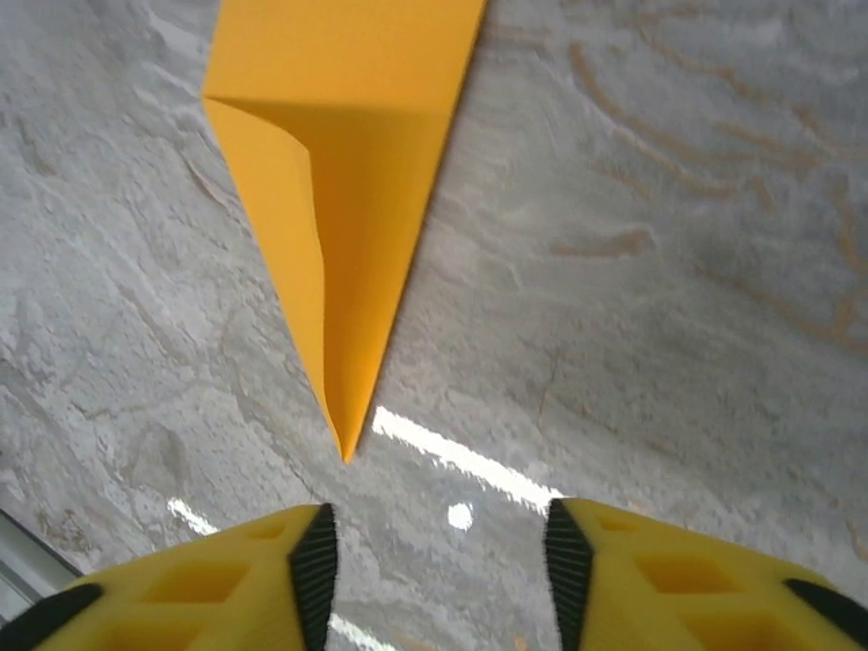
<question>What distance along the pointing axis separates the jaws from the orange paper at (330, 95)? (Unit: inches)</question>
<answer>Along where the gripper points, the separation between its tips and the orange paper at (330, 95) is 4.0 inches.</answer>
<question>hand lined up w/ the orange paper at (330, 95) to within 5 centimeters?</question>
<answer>no</answer>
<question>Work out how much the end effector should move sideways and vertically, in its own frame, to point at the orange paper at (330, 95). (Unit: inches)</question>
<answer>In the gripper frame, pointing the fingers straight at the orange paper at (330, 95) calls for a shift of 1.3 inches left and 2.6 inches up.</answer>
